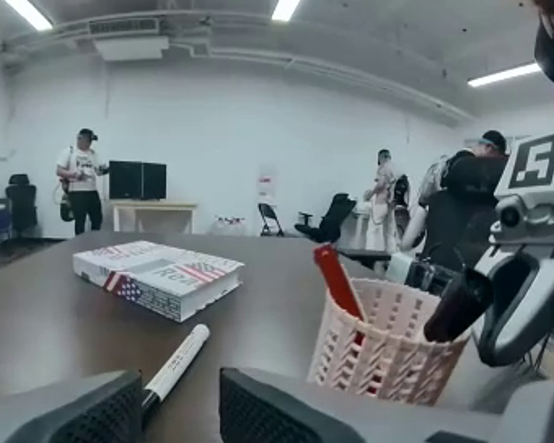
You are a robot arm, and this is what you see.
The pen holder located at [383, 339] is how far from the marker located at [175, 364]? Answer in metres.
=> ~0.16 m
Please determine whether the spot at pixel [282, 49] is closer to the camera than the pen holder located at [383, 339]. Answer yes or no.
=> no
Of the spot at pixel [72, 163] and the marker located at [175, 364], is the latter farther from the camera? Answer yes or no.
=> no
